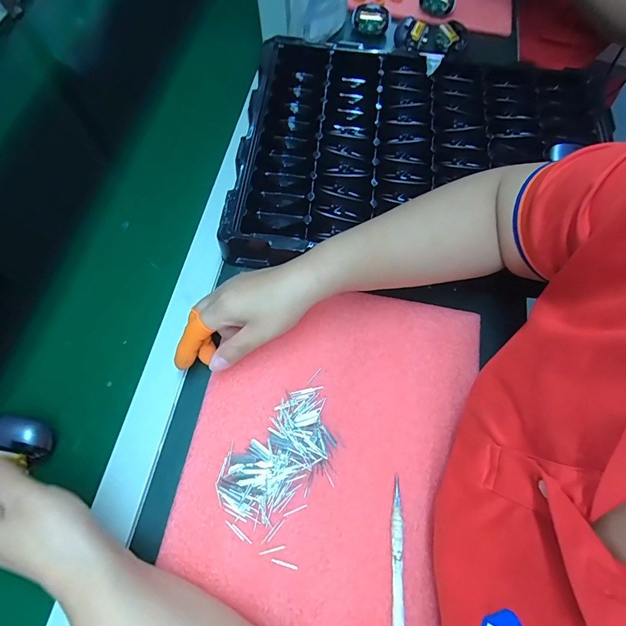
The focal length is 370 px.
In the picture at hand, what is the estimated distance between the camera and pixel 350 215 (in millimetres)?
440

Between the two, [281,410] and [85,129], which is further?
[85,129]

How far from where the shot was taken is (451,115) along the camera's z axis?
0.481 m

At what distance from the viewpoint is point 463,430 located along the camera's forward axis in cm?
29.4

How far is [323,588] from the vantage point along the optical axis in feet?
1.007

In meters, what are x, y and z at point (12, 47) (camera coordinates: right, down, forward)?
(-0.487, -0.432, 0.633)

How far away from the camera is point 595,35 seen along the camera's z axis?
25.75 inches

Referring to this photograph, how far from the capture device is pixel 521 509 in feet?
0.732

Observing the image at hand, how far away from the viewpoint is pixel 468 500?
0.846 feet

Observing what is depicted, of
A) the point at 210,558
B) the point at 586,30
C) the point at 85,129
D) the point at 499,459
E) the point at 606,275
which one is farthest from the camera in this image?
the point at 85,129

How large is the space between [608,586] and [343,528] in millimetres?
203

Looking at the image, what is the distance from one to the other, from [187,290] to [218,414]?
0.142 metres

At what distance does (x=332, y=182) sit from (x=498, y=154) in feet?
0.689

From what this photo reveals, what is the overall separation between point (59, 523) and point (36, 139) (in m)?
0.739

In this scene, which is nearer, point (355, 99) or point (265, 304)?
point (265, 304)

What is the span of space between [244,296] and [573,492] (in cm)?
26.4

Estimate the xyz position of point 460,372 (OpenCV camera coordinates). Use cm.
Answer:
(15.2, 6.1, 37.7)

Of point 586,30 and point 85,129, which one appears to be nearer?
point 586,30

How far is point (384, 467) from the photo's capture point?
1.123 ft

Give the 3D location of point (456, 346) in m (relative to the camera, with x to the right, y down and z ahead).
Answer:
(0.152, 0.035, 0.386)

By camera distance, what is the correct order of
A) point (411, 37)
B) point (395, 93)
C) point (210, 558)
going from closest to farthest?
1. point (210, 558)
2. point (395, 93)
3. point (411, 37)

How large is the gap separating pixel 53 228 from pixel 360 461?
0.778 meters

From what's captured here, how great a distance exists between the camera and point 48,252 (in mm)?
763
